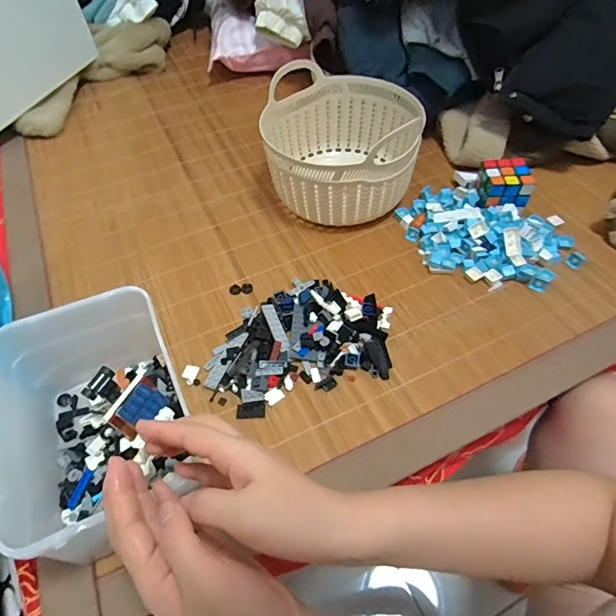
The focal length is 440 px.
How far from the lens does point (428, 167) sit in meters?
0.73

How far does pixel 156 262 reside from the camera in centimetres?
63.0

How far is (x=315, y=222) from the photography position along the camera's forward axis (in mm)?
646

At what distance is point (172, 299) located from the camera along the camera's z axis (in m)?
0.59

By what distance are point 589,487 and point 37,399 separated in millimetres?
516

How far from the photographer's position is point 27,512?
0.36 m

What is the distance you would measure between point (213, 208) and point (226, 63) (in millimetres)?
400

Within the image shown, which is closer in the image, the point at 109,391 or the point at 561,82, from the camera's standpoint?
the point at 109,391

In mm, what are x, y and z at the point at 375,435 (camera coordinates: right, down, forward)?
(72, 136, 467)

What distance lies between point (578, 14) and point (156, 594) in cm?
81.6

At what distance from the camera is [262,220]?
0.67 meters

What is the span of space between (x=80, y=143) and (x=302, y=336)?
1.981ft

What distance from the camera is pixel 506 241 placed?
1.937 feet

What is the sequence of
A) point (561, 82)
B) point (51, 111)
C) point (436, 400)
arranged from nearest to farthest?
point (436, 400) → point (561, 82) → point (51, 111)

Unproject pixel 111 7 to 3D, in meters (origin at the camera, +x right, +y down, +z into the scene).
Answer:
(-0.416, -0.635, 0.925)

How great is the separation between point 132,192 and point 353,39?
445mm

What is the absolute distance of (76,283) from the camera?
2.013 feet

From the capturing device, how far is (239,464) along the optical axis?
27.0 cm

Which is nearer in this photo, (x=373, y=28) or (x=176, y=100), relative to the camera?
(x=373, y=28)

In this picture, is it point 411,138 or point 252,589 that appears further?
point 411,138

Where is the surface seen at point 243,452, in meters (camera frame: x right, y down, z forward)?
(-0.040, 0.090, 0.273)

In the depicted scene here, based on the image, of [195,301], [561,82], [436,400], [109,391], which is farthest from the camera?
[561,82]
